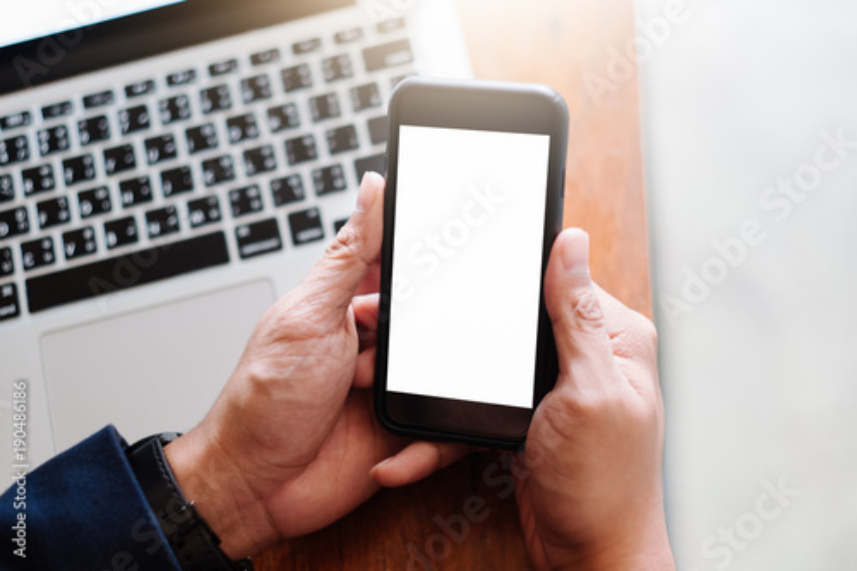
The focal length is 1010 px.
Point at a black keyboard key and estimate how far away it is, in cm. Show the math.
Location: (125, 271)
Edges: (28, 297), (225, 246)
Size in the image = sqrt((225 - 28)^2 + (297 - 246)^2) = 203 px
Actual size: about 8.6 cm
Distance from the camera = focal length * actual size / size in the image = 1010 * 8.6 / 203 = 42.8 cm
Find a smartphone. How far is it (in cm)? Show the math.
Location: (468, 259)
Edges: (455, 438), (482, 81)
Size in the image = sqrt((482 - 455)^2 + (438 - 81)^2) = 358 px
Actual size: about 14.4 cm
Distance from the camera = focal length * actual size / size in the image = 1010 * 14.4 / 358 = 40.6 cm
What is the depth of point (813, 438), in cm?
49.1
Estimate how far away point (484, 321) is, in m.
0.41
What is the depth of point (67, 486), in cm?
40.4
